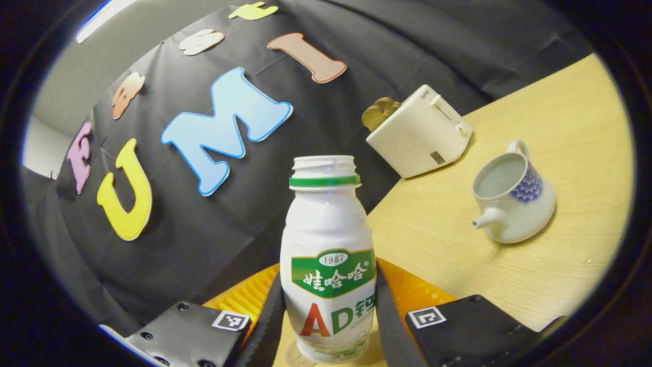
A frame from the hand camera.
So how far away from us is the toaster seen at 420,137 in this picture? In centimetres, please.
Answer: 37.3cm
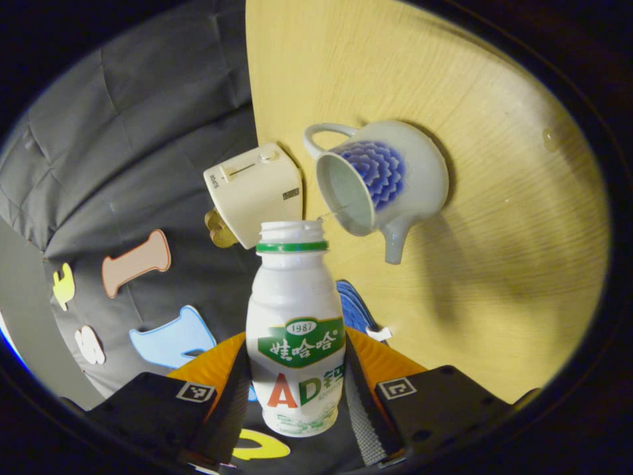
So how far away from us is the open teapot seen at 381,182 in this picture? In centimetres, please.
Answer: 9.6cm
